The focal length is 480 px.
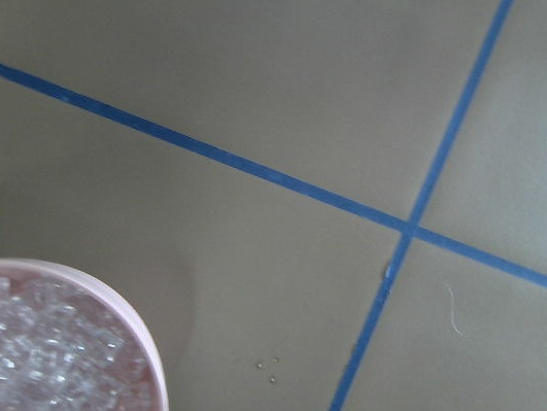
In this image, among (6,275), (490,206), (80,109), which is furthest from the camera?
(490,206)

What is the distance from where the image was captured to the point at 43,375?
1.100 feet

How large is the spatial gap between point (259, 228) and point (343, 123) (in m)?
0.11

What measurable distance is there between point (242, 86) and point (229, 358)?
0.22m

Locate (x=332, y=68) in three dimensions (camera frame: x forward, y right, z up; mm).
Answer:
(371, 46, 108)

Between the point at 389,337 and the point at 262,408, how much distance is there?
0.397 ft

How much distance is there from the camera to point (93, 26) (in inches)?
13.96

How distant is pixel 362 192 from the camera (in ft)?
1.26

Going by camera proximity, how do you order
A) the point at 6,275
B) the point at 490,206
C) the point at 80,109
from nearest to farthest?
the point at 6,275 → the point at 80,109 → the point at 490,206

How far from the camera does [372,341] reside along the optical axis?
0.40 metres

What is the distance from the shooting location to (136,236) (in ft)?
1.23

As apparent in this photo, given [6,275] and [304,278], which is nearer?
[6,275]

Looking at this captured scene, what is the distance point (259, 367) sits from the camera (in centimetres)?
39.8

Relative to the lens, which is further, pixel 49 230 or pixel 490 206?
pixel 490 206

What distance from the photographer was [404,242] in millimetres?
393

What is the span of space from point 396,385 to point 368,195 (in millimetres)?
166

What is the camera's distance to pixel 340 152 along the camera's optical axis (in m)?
0.38

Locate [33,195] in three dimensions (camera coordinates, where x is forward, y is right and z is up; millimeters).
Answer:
(365, -179, 8)

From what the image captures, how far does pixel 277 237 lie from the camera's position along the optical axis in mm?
384

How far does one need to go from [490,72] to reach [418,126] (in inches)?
2.97

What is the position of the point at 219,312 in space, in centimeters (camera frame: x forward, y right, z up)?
(38.7, -4.3, -8.6)

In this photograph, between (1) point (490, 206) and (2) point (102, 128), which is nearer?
(2) point (102, 128)

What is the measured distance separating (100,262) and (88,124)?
4.15 inches
